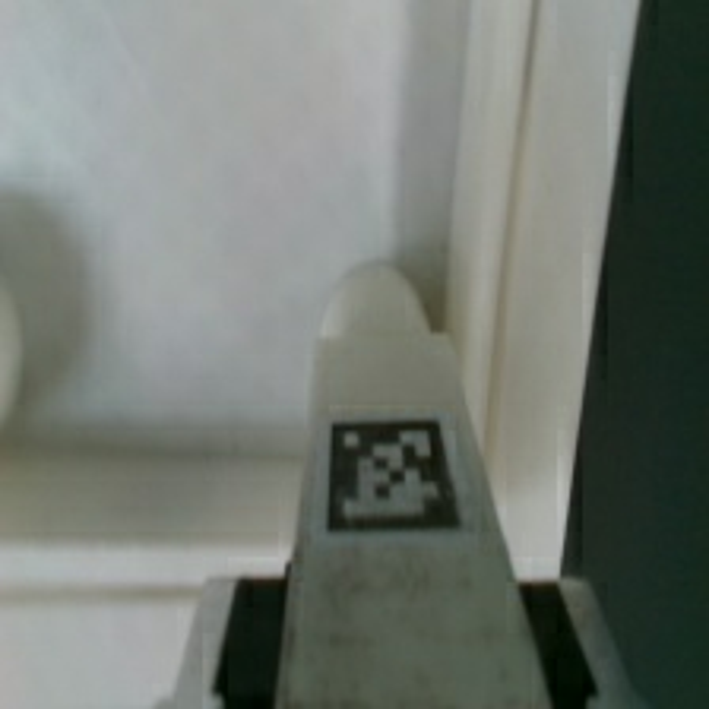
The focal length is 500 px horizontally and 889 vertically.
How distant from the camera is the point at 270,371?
146 mm

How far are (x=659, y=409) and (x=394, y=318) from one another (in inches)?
3.59

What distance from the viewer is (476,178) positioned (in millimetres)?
119

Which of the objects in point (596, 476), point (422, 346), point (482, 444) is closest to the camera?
point (422, 346)

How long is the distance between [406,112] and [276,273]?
4.3 centimetres

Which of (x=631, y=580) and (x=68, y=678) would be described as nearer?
(x=68, y=678)

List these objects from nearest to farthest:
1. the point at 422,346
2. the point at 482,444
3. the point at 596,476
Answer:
the point at 422,346 → the point at 482,444 → the point at 596,476

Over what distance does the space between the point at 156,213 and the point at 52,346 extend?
3.7 cm

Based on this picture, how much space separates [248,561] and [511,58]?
0.302ft

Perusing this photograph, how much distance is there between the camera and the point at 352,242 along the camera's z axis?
0.14 metres

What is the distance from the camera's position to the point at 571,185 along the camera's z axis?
112 mm

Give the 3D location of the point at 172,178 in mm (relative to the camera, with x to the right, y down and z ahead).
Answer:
(-50, -25, 133)

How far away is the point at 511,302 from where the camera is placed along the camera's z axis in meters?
0.12

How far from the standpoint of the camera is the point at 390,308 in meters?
0.13

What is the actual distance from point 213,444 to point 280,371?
0.078 feet

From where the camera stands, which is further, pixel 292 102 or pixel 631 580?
pixel 631 580

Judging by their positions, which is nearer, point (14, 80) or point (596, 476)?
point (14, 80)

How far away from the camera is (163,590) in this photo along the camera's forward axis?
128 mm

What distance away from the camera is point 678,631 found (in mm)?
177

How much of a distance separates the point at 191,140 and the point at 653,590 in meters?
0.17

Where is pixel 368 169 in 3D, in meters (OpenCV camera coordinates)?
(0.002, -0.027, 0.136)

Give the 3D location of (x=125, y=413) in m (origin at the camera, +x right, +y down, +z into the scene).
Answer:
(-0.068, 0.010, 0.145)

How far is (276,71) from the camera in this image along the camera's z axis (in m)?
0.13
